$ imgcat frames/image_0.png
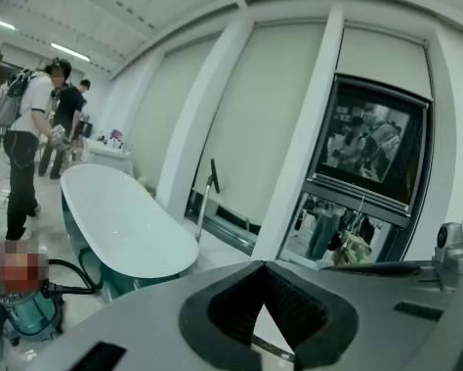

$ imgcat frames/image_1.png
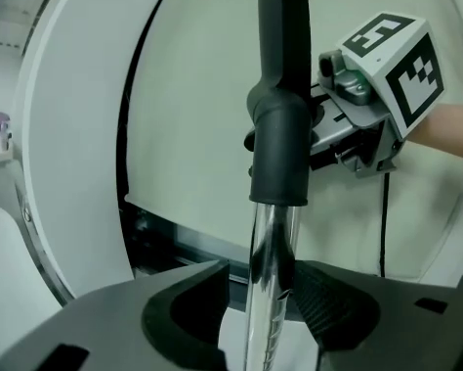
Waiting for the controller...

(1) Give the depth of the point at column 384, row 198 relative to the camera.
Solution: Estimated at 15.5 cm.
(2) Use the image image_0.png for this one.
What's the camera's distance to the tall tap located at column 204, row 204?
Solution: 99.9 cm.
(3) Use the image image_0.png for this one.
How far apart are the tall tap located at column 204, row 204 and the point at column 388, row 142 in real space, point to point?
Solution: Looks like 130.6 cm.
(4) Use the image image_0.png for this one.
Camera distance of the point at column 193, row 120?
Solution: Close to 115.0 cm.
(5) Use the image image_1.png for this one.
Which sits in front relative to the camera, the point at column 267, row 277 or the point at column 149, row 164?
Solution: The closer one is the point at column 267, row 277.
